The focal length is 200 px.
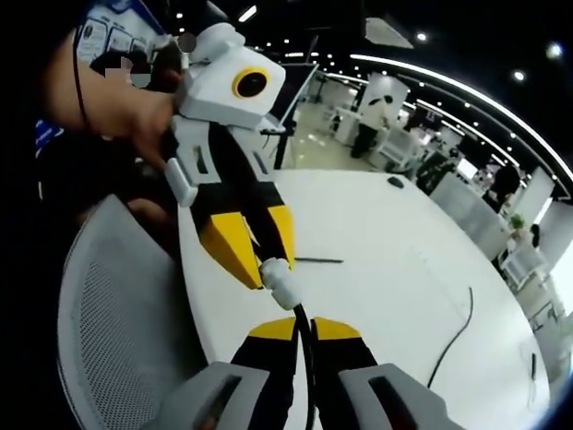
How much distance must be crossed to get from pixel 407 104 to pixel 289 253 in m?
6.748

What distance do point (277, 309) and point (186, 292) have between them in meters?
0.158

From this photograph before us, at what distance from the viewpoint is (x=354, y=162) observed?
3.250m

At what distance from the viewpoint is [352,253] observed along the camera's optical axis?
43.8 cm

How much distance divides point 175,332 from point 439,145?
19.638 feet

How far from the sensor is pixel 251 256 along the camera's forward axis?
0.361ft

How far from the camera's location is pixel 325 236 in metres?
0.463

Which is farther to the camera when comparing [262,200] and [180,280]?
[180,280]

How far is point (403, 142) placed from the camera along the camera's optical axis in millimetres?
2424

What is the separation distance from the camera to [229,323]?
25.9 centimetres

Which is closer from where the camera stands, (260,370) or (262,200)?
(260,370)

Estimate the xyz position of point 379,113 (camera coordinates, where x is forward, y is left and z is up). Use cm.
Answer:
(279.7, -158.9, 178.7)

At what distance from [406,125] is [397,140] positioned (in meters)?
0.457

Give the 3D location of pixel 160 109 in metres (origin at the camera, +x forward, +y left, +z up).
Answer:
(0.132, 0.117, 0.098)

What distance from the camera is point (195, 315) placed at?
0.253 metres

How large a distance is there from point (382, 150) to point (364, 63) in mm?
3685

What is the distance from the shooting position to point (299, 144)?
10.812ft

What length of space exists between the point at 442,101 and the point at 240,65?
670.8 centimetres

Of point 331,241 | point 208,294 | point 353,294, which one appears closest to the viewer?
point 208,294

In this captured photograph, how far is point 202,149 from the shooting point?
0.395 ft

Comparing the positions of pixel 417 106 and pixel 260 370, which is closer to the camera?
pixel 260 370

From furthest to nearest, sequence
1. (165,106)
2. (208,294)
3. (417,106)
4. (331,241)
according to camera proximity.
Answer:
(417,106) → (331,241) → (208,294) → (165,106)

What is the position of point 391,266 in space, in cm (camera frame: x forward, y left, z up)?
(42.9, -26.4, -12.8)
